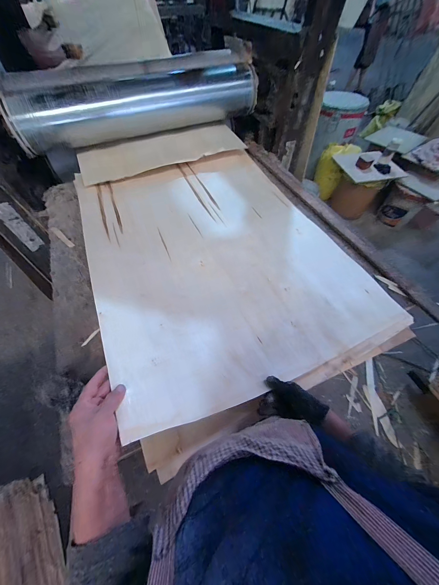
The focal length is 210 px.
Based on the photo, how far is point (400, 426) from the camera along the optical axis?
1147mm

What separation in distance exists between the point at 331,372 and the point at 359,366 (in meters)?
0.905

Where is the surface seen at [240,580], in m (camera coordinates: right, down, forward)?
(0.016, 0.222, 0.165)

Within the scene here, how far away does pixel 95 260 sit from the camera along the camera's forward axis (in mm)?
634

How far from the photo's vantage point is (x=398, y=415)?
116.9 centimetres

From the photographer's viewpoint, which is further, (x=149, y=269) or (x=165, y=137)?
(x=165, y=137)

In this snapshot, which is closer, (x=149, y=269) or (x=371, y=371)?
(x=149, y=269)

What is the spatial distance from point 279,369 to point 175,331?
10.84 inches

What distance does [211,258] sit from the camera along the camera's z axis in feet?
2.486

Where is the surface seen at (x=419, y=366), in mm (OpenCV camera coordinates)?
(1221, 452, 1314)

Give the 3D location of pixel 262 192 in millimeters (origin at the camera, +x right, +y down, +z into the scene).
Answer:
(192, -450, 969)

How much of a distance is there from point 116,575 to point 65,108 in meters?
1.307

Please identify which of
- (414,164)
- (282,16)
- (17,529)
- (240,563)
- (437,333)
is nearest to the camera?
(240,563)

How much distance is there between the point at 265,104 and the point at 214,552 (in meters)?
1.619

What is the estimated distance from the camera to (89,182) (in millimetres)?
966

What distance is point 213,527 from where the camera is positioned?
8.50 inches

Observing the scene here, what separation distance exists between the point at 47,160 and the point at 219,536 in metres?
1.538

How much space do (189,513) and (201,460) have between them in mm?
71

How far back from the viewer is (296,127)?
1.101 m

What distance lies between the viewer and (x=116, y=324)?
471mm

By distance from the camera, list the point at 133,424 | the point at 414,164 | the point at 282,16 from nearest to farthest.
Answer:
the point at 133,424, the point at 282,16, the point at 414,164

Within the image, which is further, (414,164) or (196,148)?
(414,164)

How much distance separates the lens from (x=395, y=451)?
1.091 meters
